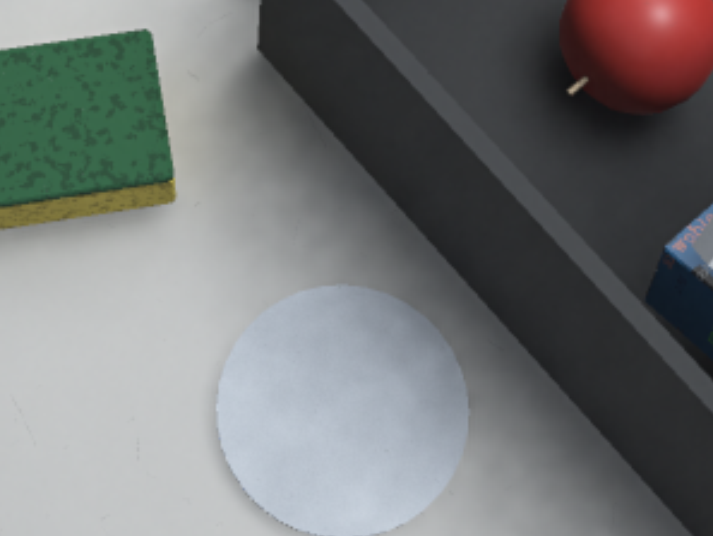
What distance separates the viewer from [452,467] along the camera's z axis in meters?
0.62

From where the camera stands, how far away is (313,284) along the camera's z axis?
642mm

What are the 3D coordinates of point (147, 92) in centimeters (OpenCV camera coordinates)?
(-8.5, -7.1, 61.7)

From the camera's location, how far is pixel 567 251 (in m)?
0.53

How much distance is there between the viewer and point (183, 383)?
627mm

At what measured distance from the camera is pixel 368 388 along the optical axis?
2.065ft

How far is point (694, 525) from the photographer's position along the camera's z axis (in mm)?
618

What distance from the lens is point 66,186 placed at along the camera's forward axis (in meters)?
0.60

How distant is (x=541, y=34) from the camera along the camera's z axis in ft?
2.21

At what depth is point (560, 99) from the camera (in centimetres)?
66.8
